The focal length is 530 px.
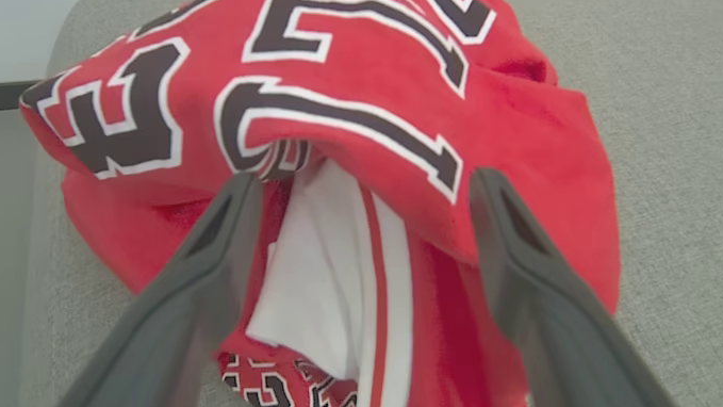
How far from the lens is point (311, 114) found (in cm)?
10.7

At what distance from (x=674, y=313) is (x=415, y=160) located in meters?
0.204

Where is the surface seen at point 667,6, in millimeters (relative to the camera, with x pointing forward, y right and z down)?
(478, 273, -175)

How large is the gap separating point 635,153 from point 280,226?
0.836 ft

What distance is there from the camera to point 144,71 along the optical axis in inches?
5.06

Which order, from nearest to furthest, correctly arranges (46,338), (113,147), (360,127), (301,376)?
(360,127)
(113,147)
(301,376)
(46,338)

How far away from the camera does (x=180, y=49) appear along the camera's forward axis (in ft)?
0.416

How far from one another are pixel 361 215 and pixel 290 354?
4.9cm

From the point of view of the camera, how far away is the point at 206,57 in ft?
0.395

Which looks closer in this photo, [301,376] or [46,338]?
[301,376]

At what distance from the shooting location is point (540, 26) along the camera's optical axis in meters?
0.417

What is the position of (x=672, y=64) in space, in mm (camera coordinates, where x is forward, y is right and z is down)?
(409, 237, -106)

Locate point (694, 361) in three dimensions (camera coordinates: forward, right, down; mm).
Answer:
(239, 150, 71)

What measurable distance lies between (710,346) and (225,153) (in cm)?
24.4

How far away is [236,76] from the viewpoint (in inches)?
4.44

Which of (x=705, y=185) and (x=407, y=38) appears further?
(x=705, y=185)

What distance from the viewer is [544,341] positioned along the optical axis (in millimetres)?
75

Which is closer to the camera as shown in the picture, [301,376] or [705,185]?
[301,376]

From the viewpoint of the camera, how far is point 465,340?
0.156 metres

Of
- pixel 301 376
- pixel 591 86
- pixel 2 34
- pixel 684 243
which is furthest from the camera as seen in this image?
pixel 2 34

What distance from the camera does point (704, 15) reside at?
0.481 m

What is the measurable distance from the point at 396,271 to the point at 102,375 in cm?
9.9

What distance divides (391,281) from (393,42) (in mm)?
69
